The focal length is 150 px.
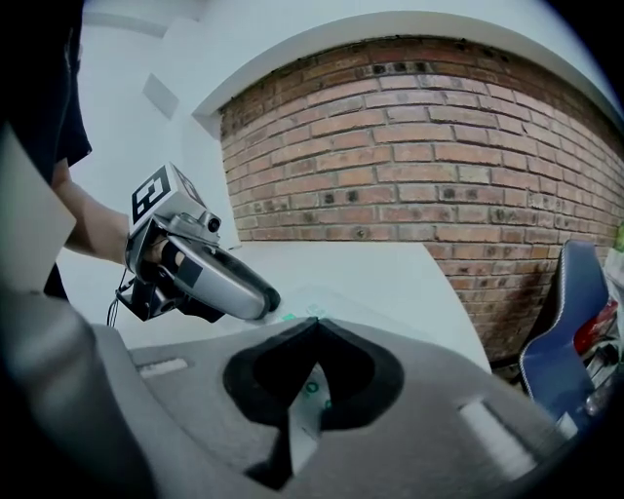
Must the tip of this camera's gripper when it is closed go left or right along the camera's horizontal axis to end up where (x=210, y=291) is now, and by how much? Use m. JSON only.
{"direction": "left", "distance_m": 0.070}

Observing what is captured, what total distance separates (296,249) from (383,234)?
29.5 centimetres

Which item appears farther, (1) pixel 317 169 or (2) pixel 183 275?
(1) pixel 317 169

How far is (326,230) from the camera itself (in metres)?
0.53

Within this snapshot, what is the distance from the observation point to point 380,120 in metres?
0.34

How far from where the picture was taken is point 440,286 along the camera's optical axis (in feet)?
0.69

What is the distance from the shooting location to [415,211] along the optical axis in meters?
0.39

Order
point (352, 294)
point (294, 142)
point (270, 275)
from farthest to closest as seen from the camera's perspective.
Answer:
point (294, 142) → point (270, 275) → point (352, 294)

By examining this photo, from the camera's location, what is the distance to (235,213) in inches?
27.22

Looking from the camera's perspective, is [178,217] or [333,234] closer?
[178,217]

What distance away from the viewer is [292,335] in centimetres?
7.6

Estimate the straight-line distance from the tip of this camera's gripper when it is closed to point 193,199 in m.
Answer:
0.16

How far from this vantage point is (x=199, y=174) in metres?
0.54

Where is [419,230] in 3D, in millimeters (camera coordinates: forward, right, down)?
(397, 328, -45)

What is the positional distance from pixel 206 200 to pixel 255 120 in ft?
1.36

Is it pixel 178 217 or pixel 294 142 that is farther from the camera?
pixel 294 142

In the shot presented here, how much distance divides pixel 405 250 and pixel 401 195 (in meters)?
0.17

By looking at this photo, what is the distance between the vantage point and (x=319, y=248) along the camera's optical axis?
1.615 feet

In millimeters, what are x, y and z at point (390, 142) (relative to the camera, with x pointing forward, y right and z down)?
(351, 224, -299)

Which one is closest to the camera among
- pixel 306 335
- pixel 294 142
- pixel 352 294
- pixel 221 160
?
pixel 306 335

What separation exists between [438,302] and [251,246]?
0.67 m

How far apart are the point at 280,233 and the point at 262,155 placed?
332 millimetres

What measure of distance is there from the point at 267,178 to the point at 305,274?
0.43 metres

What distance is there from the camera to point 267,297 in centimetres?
11.2

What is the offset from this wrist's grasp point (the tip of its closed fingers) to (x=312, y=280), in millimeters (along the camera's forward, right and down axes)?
(209, 5, 24)

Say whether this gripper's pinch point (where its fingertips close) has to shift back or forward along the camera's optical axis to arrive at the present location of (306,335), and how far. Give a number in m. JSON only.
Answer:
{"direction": "back", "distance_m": 0.018}

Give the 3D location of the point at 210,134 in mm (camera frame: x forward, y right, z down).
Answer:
(533, -509, -547)
